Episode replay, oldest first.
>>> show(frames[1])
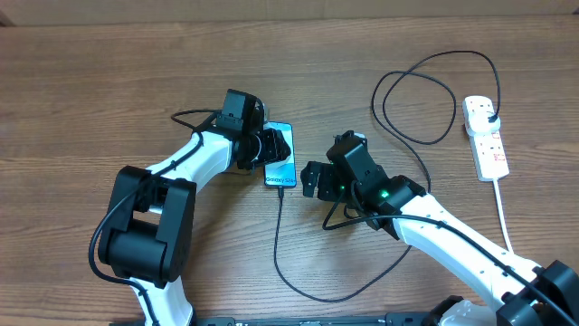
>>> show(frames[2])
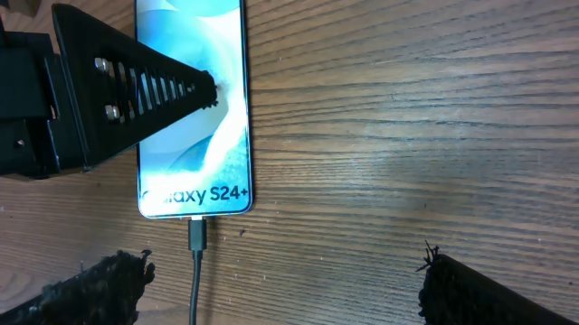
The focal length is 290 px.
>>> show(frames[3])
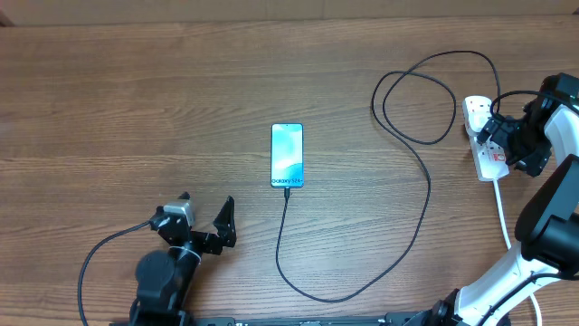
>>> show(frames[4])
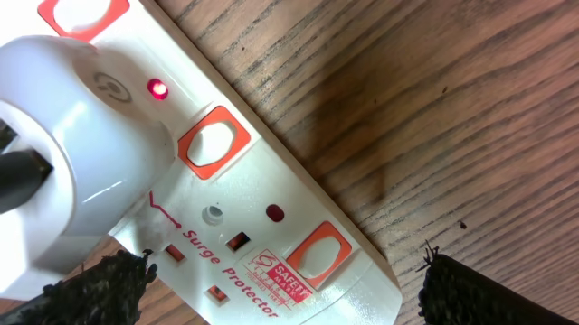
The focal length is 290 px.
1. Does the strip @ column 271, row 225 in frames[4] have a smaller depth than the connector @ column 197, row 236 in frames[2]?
Yes
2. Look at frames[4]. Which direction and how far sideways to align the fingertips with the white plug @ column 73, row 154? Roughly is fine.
4cm left
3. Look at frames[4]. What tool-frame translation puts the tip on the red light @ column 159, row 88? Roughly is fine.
4cm left / 5cm up / 2cm forward
